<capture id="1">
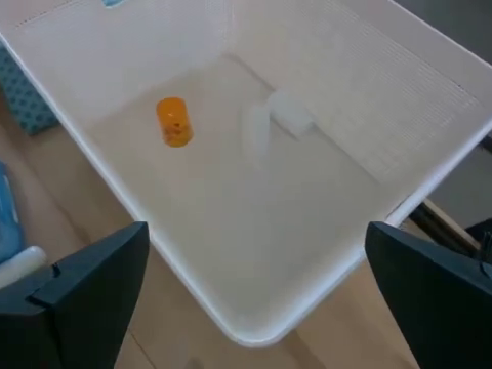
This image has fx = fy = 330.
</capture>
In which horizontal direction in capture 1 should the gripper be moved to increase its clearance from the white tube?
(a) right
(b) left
a
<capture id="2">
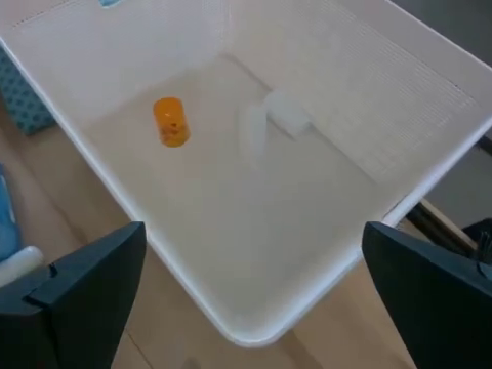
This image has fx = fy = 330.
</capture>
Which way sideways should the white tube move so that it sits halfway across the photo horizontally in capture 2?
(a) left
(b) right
b
